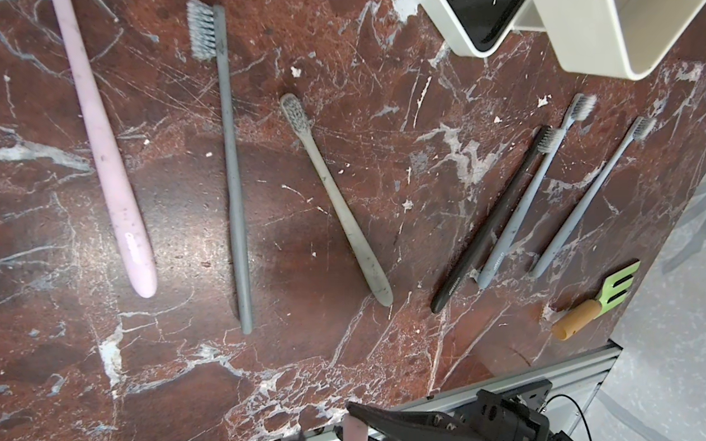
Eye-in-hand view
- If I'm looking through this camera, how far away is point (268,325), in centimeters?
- 27.3 centimeters
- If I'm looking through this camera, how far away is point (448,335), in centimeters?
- 39.7 centimeters
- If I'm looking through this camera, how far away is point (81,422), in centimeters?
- 23.0 centimeters
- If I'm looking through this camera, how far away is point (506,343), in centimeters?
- 46.6 centimeters
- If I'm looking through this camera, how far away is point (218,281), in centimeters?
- 24.0 centimeters
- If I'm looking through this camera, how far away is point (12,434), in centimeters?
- 21.1 centimeters
